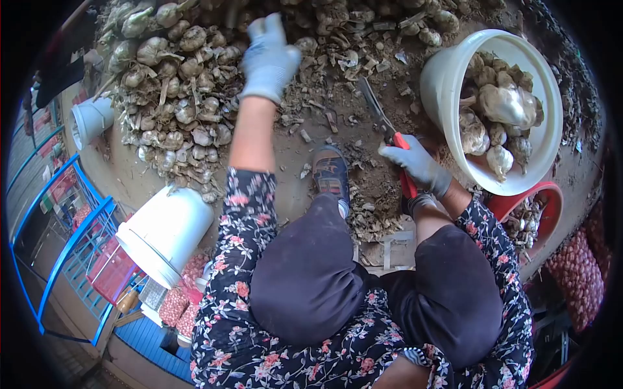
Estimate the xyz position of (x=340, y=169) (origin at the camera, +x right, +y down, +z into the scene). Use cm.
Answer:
(6.8, -7.6, 47.7)

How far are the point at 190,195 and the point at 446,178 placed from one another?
80.1cm

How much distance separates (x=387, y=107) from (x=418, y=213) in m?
0.25

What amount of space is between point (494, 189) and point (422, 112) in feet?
0.81

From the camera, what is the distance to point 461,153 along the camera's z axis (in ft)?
0.66

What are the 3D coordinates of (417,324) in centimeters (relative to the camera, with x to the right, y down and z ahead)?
(12.7, 14.7, 18.1)

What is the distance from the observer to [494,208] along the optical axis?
38.4 cm

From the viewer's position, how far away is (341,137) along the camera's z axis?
1.541ft

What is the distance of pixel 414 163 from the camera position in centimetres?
27.6

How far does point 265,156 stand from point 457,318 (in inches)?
12.54

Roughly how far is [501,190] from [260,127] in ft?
1.23

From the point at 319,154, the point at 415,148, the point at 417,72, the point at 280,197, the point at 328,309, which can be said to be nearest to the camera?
the point at 328,309

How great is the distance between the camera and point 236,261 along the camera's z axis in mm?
212

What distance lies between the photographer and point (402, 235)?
602 mm

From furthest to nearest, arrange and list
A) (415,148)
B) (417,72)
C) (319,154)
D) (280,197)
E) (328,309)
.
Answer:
(280,197) → (319,154) → (417,72) → (415,148) → (328,309)

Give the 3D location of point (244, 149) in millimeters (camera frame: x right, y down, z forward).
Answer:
(-94, -72, 259)

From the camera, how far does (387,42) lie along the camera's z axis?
0.968 ft

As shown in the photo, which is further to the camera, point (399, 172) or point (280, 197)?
point (280, 197)

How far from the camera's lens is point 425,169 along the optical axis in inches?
10.76

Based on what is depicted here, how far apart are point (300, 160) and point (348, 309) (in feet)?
1.38

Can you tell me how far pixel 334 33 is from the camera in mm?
305

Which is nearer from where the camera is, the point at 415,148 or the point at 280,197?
the point at 415,148
